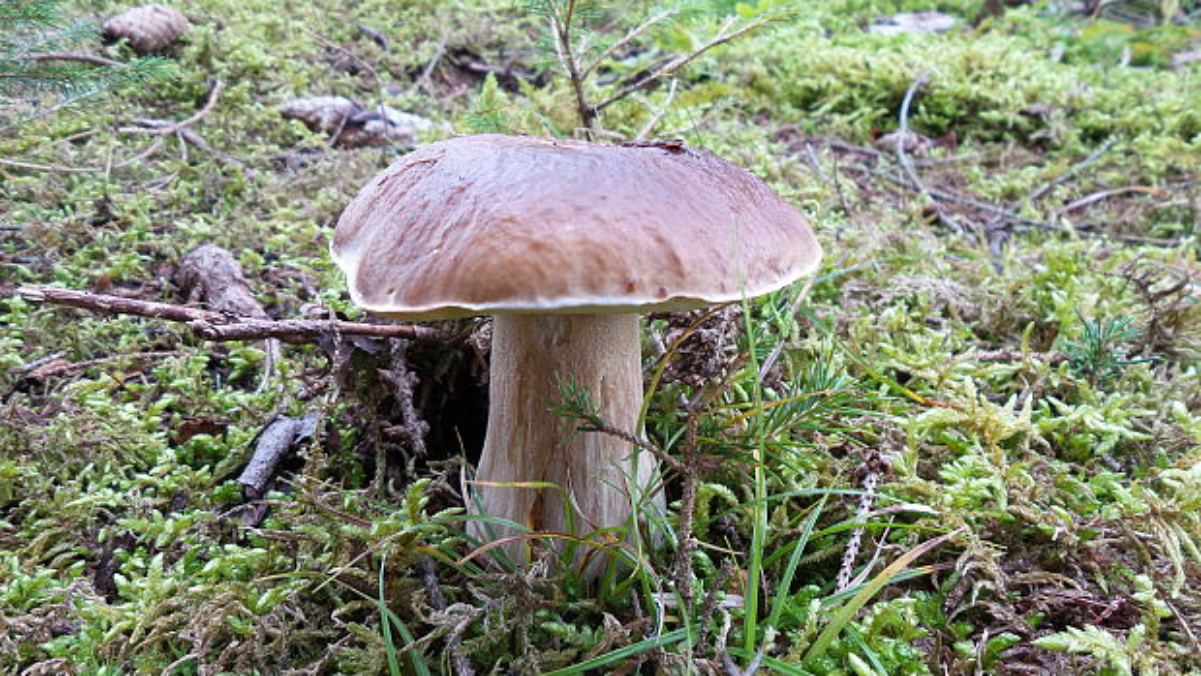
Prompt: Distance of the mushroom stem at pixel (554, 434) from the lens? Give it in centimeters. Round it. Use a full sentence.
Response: The mushroom stem at pixel (554, 434) has a depth from the camera of 25 cm.

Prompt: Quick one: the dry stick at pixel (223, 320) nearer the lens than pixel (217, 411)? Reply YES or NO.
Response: YES

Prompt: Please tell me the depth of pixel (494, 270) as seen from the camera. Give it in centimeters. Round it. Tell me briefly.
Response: Pixel (494, 270) sits 18 cm from the camera.

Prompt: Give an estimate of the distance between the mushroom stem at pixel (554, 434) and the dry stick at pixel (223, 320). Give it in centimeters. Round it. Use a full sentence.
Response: Going straight from the mushroom stem at pixel (554, 434) to the dry stick at pixel (223, 320) covers 11 cm.

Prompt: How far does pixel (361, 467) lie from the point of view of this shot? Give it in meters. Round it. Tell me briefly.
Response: Pixel (361, 467) is at a depth of 0.30 m.

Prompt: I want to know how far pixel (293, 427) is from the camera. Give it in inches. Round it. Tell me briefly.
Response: In camera coordinates, pixel (293, 427) has a depth of 12 in.

